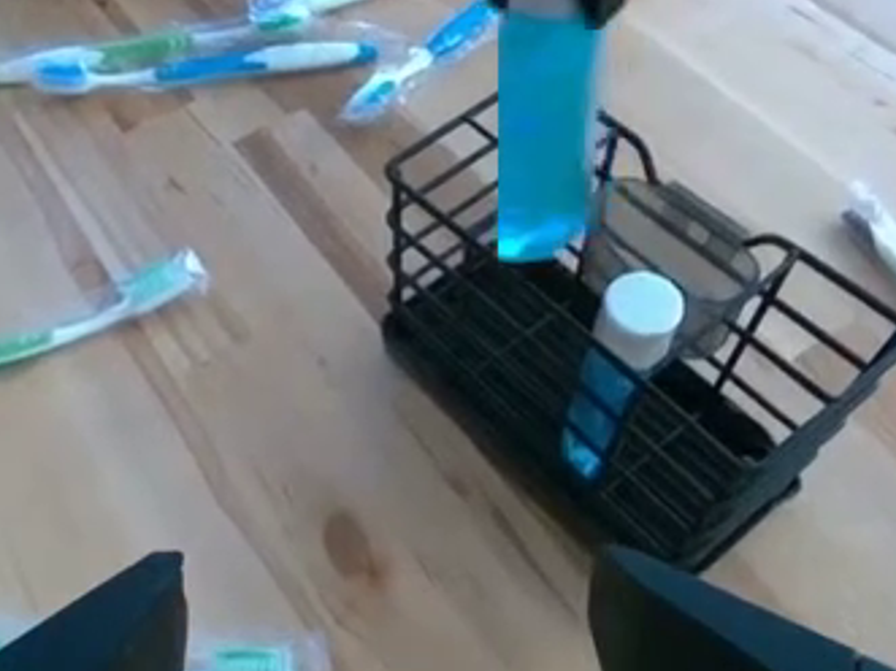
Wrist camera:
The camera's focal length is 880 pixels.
Measured at the fingertips, my distance to the white cap at (618, 350) is 17.7 centimetres.
